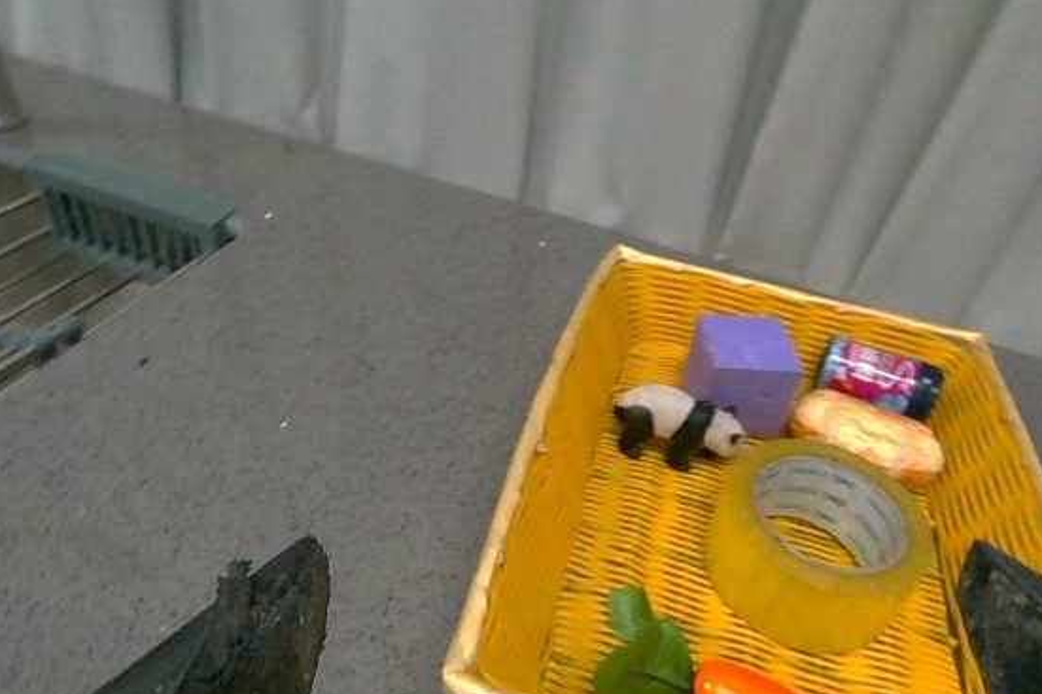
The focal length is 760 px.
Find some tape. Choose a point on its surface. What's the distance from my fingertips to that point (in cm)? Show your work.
Where the fingertips would meet: at (632, 586), depth: about 10.2 cm
Tape: at (808, 604), depth: about 36.7 cm
Forward = object depth - fingertip depth = 36.7 - 10.2 = 26.5 cm
Right of the fingertips: about 10.9 cm
Down from the fingertips: about 6.5 cm
Total distance = sqrt(forward^2 + right^2 + down^2) = sqrt(26.5^2 + 10.9^2 + 6.5^2) = 29.4 cm
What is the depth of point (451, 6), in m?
0.651
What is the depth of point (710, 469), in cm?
48.5
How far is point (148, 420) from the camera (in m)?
0.454
